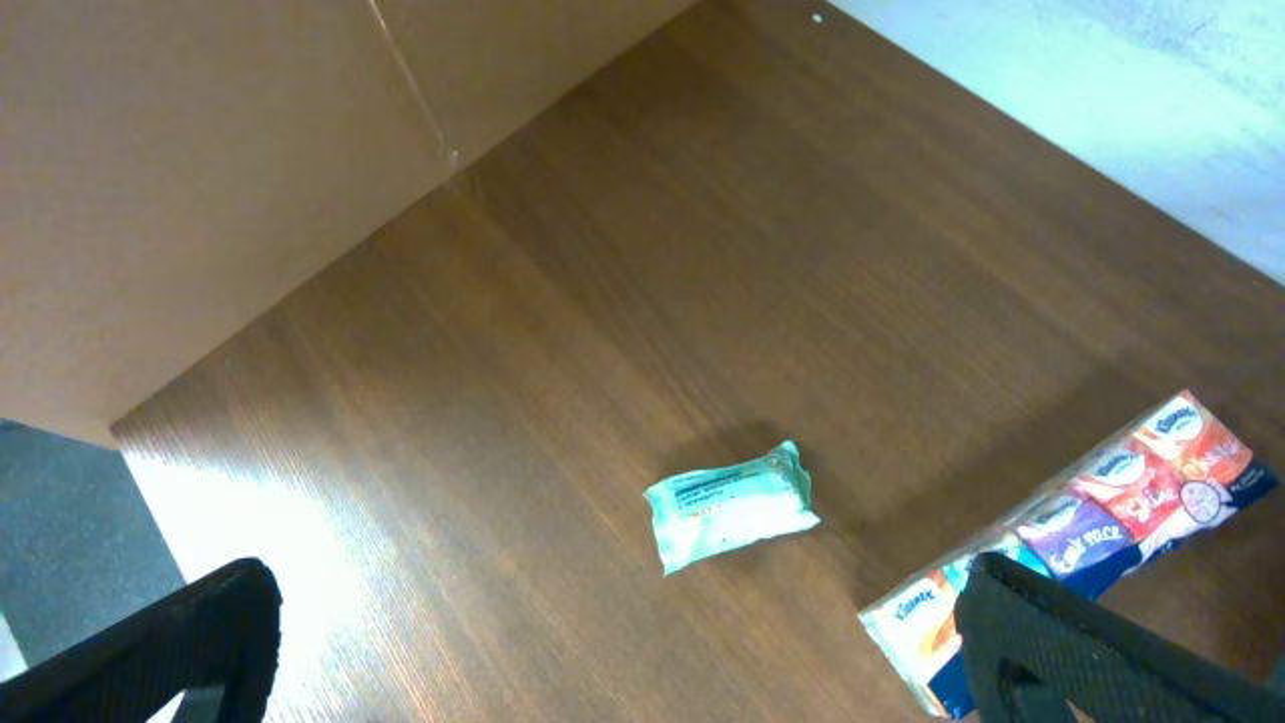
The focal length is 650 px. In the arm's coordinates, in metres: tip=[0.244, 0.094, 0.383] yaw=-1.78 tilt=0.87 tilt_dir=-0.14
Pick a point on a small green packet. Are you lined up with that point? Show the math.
Small green packet: pixel (725, 509)
Going straight down, the gripper lands at: (690, 638)
Offset right in the picture ≈ 0.028 m
Offset up in the picture ≈ 0.082 m
Picture right, in the arm's axes = (cos(yaw), sin(yaw)) = (cos(-1.78), sin(-1.78)) = (-0.208, -0.978)
Picture up, in the arm's axes = (-sin(yaw), cos(yaw)) = (0.978, -0.208)
Move = offset right × picture right + offset up × picture up = 0.028 × (-0.208, -0.978) + 0.082 × (0.978, -0.208) = (0.074, -0.044) m
Goal = tip + move = (0.244, 0.094) + (0.074, -0.044) = (0.318, 0.050) m
Distance to move = √(0.074² + (-0.044)²) = 0.086 m
Lined up (within 0.02 m)? 0.086 ≥ 0.02, so no
